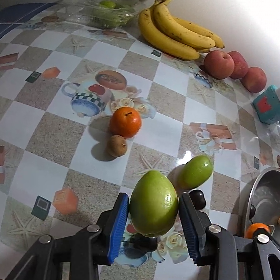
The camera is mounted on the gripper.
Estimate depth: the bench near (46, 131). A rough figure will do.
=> 18 centimeters
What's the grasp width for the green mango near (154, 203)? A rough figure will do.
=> 3 centimeters
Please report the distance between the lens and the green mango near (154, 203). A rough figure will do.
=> 11 centimeters
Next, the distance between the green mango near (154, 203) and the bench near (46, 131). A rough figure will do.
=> 17 centimeters
